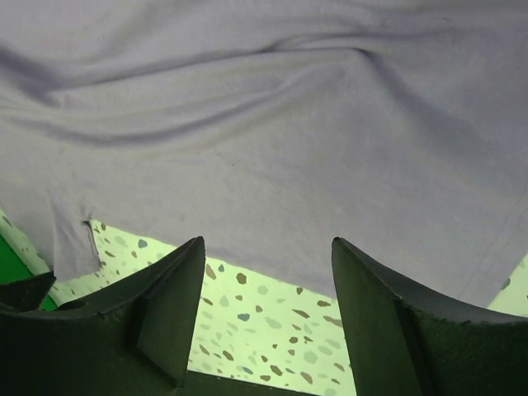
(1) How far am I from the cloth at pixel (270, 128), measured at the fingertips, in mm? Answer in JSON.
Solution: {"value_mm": 114}
